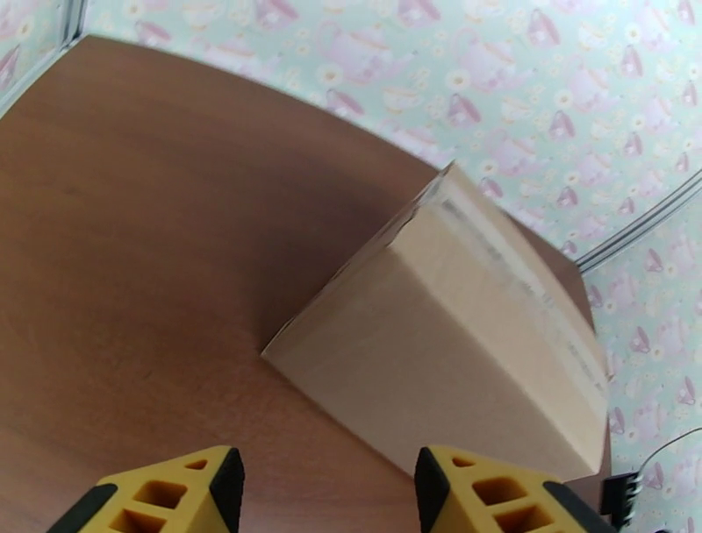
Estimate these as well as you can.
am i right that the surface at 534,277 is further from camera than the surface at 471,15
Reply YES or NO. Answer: NO.
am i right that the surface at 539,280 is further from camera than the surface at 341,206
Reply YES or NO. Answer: NO.
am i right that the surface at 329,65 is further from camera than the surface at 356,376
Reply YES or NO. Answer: YES.
